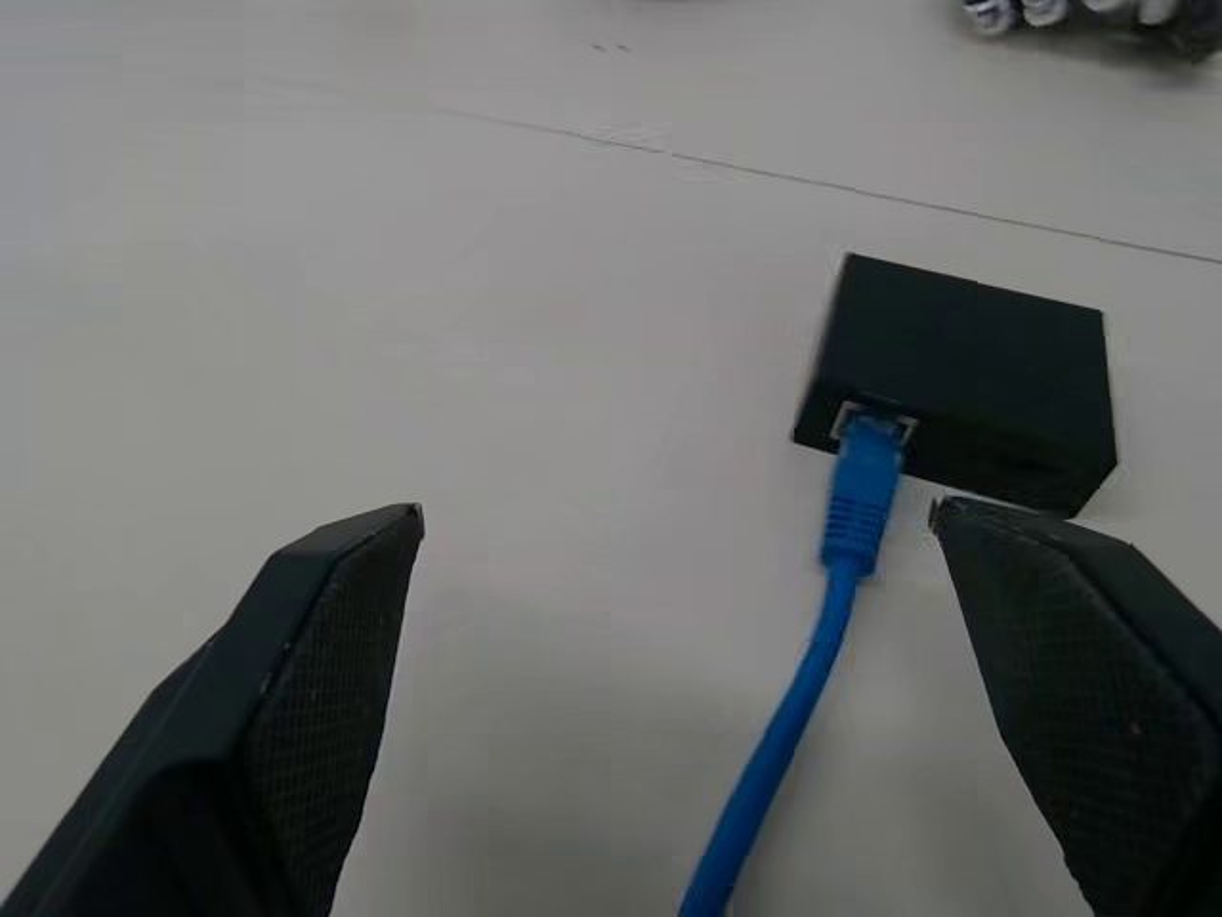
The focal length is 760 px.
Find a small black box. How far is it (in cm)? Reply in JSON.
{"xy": [919, 352], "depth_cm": 15.8}
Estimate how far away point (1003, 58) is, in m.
0.300
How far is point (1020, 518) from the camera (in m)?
0.087
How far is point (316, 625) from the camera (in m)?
0.068
